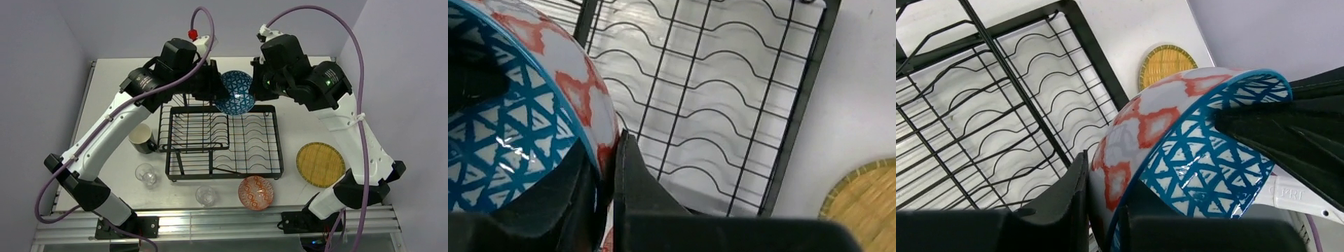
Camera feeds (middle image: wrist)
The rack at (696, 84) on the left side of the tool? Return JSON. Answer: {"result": false}
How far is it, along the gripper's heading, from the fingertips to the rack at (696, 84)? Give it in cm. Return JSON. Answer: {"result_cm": 23.6}
